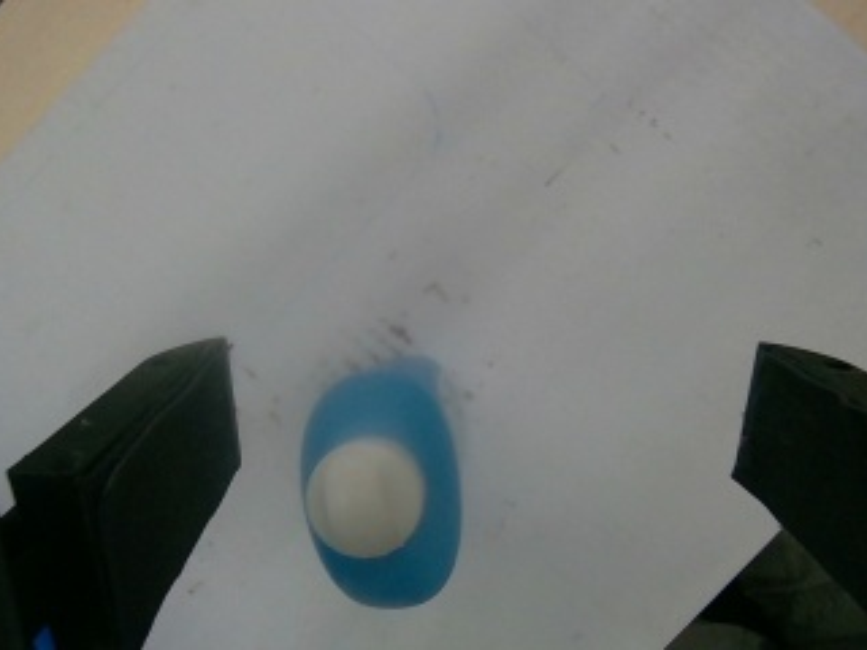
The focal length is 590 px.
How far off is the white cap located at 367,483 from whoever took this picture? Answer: The white cap located at 367,483 sits about 0.159m away.
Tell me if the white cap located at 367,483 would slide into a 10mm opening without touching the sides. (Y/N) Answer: N
